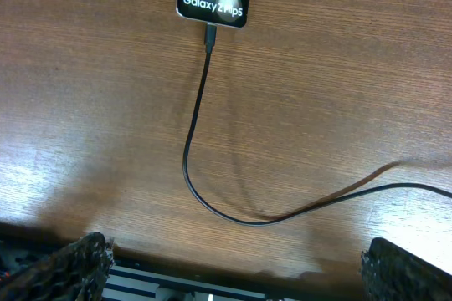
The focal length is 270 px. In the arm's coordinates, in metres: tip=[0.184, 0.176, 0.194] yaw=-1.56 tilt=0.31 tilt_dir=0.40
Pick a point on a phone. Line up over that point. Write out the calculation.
Phone: pixel (217, 12)
Spot straight below the gripper: (262, 154)
Offset right in the picture ≈ -0.045 m
Offset up in the picture ≈ 0.141 m
Picture right, in the arm's axes = (cos(yaw), sin(yaw)) = (cos(-1.56), sin(-1.56)) = (0.011, -1.000)
Picture up, in the arm's axes = (-sin(yaw), cos(yaw)) = (1.000, 0.011)
Move = offset right · picture right + offset up · picture up = -0.045 · (0.011, -1.000) + 0.141 · (1.000, 0.011) = (0.141, 0.047) m
Goal = tip + move = (0.184, 0.176) + (0.141, 0.047) = (0.325, 0.223) m
Length of the move = √(0.141² + 0.047²) = 0.149 m
Already lined up (within 0.02 m)? 0.149 ≥ 0.02, so no
